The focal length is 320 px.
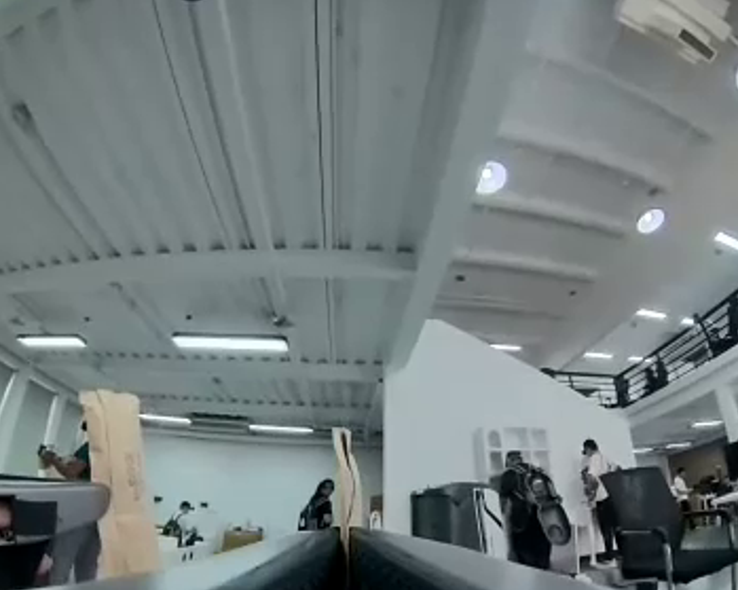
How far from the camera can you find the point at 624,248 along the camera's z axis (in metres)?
6.50

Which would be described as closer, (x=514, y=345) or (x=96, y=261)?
(x=96, y=261)

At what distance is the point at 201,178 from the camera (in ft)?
6.22

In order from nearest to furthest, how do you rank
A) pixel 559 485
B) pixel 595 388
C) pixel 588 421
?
pixel 559 485
pixel 588 421
pixel 595 388

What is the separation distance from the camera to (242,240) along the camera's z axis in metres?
2.32

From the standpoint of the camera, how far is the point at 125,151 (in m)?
1.66

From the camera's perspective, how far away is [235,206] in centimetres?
208.2

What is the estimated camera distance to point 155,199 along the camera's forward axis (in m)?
1.96

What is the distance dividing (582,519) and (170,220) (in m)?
5.40

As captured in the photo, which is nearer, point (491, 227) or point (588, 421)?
point (588, 421)

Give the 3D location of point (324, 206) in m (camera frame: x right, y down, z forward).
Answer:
(-0.284, -0.588, 2.128)

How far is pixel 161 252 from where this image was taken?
2342 millimetres

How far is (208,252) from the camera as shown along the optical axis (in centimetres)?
236.1

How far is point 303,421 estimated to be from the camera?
17.486 feet

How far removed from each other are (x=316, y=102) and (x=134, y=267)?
6.239ft

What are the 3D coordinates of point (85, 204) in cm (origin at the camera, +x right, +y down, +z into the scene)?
(-200.5, -78.0, 188.4)

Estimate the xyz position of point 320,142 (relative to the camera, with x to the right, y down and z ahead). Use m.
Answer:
(-0.261, -0.865, 1.790)

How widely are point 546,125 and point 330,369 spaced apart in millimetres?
5142

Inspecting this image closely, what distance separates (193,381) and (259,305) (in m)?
2.38

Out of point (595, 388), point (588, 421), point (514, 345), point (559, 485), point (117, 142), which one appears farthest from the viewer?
point (514, 345)

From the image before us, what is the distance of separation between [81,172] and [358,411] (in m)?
4.86

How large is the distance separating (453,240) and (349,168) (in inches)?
29.99

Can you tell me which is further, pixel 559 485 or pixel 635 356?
pixel 635 356
